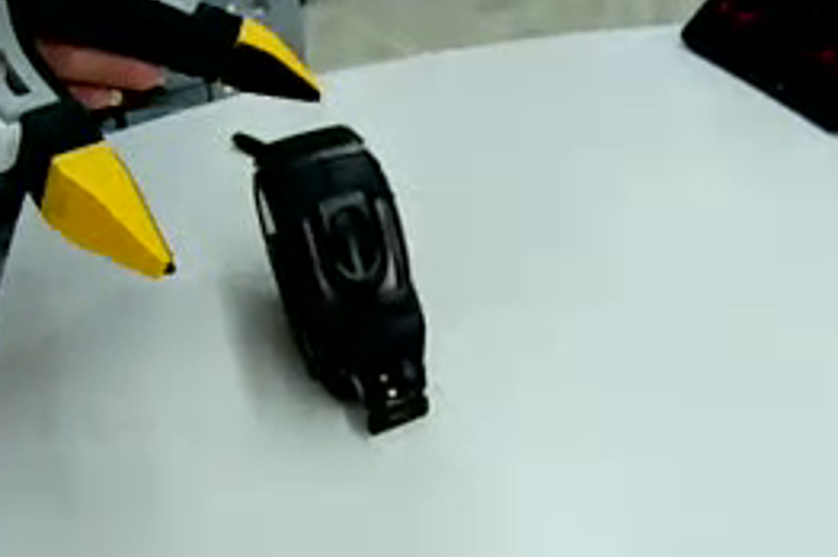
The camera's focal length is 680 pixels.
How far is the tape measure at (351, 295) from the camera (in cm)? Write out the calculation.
Actual size ≈ 11.6 cm
Edges: (304, 135), (390, 427)
Size in pixels = √((390 - 304)² + (427 - 135)²) = 304 px
Distance = focal length · actual size / size in pixels = 680 · 11.6 / 304 = 25.9 cm
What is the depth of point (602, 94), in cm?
47.8
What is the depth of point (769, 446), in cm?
22.5
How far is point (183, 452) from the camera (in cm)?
24.4
